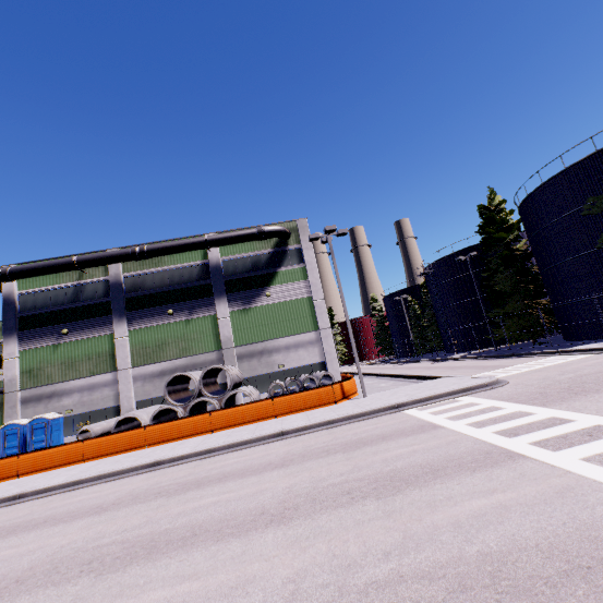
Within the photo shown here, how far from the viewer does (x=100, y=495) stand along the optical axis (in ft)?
38.9

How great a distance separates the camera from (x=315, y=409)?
62.7 feet

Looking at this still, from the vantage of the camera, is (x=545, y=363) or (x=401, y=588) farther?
(x=545, y=363)

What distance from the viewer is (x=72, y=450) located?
18262 mm

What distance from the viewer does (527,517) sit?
494 centimetres

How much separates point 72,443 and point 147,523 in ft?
43.1

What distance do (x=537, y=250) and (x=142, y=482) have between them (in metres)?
32.3

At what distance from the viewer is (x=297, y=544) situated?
572cm

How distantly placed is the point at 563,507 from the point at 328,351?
23914 millimetres

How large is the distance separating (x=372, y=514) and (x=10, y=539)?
31.2 feet

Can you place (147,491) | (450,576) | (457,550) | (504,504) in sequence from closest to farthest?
1. (450,576)
2. (457,550)
3. (504,504)
4. (147,491)

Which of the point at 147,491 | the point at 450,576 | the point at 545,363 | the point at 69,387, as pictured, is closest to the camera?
the point at 450,576

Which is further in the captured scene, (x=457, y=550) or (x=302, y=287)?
(x=302, y=287)

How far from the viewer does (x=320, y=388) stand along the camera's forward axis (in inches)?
763

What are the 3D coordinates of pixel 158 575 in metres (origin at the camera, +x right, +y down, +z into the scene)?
(-2.24, 4.31, 5.80)

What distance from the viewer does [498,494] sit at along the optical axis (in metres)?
5.78

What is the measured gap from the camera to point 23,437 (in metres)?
25.1

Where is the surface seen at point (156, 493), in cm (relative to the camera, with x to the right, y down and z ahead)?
(-421, 559, 1061)

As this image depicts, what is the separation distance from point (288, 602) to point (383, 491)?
3154 millimetres

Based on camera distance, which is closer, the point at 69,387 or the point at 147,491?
the point at 147,491

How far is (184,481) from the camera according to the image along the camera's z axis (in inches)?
443

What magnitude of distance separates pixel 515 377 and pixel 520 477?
40.4 feet

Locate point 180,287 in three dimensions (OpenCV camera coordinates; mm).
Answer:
(-10016, -1201, 29403)
